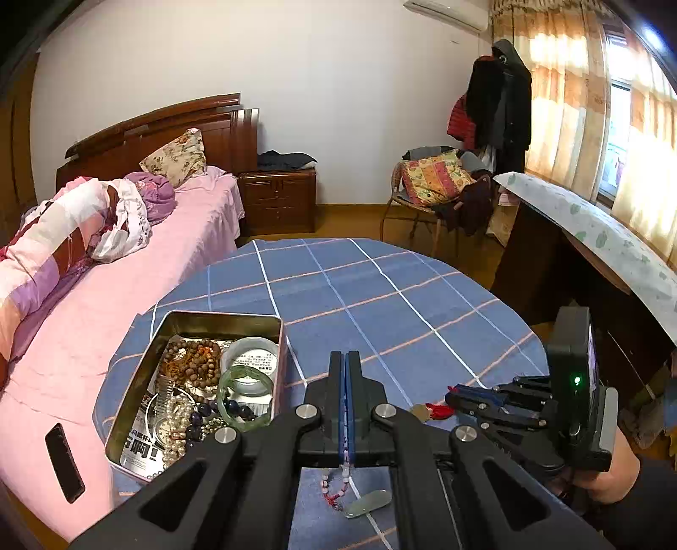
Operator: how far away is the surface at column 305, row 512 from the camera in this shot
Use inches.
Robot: About 6.1 in
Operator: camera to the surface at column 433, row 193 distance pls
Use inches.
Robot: About 54.3 in
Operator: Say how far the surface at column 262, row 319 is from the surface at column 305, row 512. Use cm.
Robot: About 20.2 cm
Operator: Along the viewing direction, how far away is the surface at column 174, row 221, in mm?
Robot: About 961 mm
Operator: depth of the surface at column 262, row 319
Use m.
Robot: About 0.278 m
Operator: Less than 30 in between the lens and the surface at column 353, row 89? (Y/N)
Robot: N
